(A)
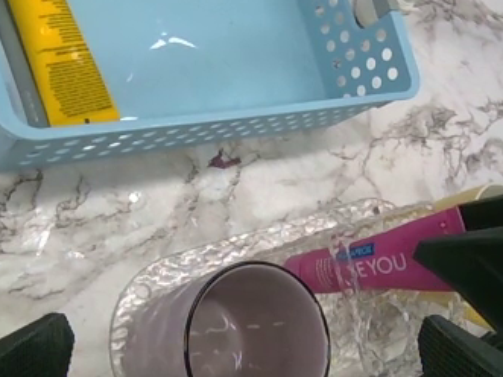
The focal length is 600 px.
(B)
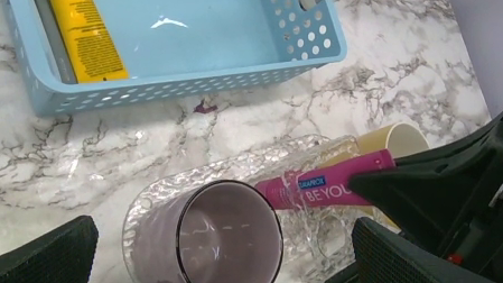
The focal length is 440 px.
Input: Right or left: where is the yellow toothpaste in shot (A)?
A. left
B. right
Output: A
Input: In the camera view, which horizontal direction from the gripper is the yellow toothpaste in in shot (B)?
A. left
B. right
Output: A
